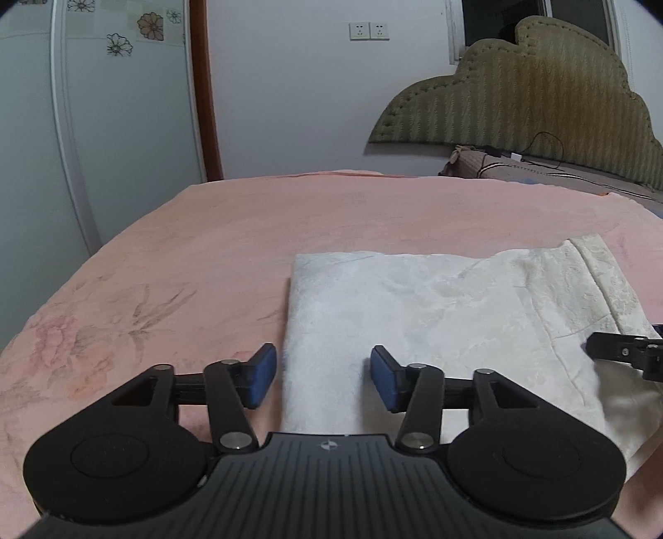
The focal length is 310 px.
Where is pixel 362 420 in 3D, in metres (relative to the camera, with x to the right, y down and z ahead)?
(0.015, 0.065, 0.131)

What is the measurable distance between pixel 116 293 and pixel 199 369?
160mm

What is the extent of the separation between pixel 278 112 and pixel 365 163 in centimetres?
47.5

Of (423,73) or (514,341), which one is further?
(423,73)

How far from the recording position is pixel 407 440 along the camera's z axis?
6.2cm

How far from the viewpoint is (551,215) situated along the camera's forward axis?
45.1 cm

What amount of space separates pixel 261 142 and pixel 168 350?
1354mm

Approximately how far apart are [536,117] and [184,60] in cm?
163.3

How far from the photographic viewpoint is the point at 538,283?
0.21m

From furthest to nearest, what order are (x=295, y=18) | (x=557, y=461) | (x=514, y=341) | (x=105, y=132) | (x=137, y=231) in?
(x=295, y=18), (x=105, y=132), (x=137, y=231), (x=514, y=341), (x=557, y=461)

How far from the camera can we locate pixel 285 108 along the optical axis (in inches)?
49.21

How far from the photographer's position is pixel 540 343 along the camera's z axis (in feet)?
0.58

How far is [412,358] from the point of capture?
0.18 metres

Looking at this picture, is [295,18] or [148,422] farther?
[295,18]

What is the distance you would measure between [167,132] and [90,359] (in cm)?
114.0

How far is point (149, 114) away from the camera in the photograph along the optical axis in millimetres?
877

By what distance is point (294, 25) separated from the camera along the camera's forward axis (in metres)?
1.03

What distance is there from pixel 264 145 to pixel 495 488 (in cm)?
152.2

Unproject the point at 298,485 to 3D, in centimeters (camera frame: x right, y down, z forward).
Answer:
(-0.6, 3.9, 4.9)

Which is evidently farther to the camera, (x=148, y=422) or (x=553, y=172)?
(x=553, y=172)

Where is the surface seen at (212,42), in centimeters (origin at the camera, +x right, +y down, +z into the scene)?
(-56.0, -113.6, 106.6)

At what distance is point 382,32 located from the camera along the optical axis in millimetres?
1014

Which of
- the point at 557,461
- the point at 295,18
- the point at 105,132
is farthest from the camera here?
the point at 295,18
